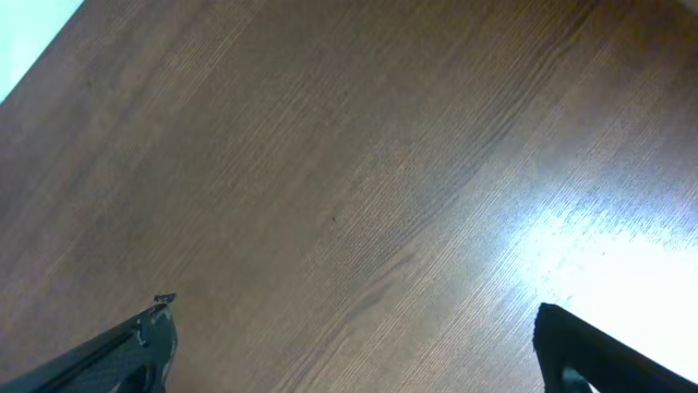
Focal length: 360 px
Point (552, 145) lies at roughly 35.4 centimeters from the camera.
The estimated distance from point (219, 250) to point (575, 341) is 32.7 centimeters.
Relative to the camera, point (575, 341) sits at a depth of 7.8 centimeters.
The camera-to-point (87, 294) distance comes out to 35.1 centimeters.
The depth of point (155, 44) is 35.7 centimeters.
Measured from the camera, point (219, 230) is 35.3 centimeters away.
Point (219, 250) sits 35.2 centimeters from the camera.
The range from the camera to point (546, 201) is 35.3 centimeters.
